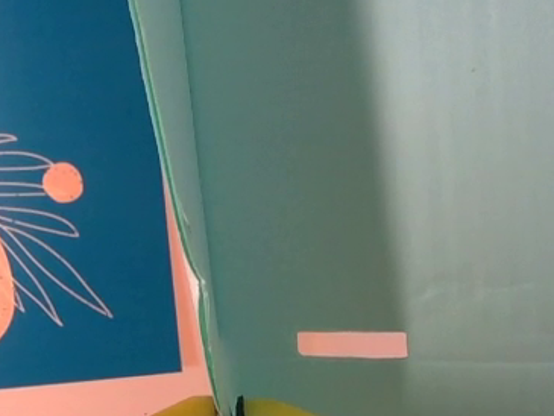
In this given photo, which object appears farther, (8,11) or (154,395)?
(154,395)

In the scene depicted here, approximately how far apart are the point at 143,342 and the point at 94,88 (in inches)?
9.31

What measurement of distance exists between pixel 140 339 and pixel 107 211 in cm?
12.5

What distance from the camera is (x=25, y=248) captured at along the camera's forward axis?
1.719 feet

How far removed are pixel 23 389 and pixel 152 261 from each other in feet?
0.58

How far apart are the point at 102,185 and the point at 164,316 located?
13.4 cm

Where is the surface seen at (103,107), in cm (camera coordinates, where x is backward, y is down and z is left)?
(-51.1, -8.8, 15.2)

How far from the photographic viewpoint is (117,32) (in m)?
0.50

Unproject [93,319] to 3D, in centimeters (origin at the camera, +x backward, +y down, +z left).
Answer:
(-54.3, 10.4, 17.1)

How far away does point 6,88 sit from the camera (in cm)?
49.8

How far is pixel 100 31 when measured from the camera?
1.637 feet

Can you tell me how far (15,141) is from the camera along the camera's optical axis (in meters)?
0.51

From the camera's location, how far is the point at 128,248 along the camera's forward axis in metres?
0.54

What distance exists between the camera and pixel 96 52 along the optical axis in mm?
502

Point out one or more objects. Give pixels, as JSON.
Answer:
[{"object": "sheet", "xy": [469, 116]}]

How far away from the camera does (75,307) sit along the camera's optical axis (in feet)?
1.77
